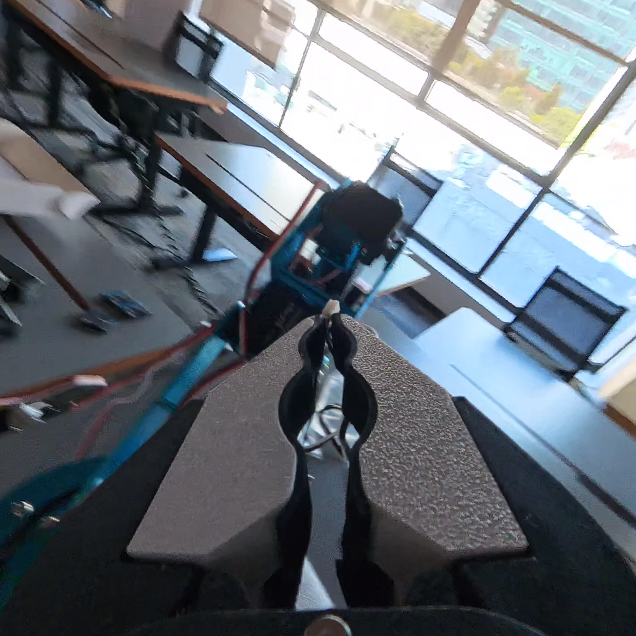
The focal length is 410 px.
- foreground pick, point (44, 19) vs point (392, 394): Point (392, 394)
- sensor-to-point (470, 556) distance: 6.0cm
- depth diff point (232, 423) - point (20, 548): -8.4cm
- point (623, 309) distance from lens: 203.6cm
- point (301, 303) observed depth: 21.9cm
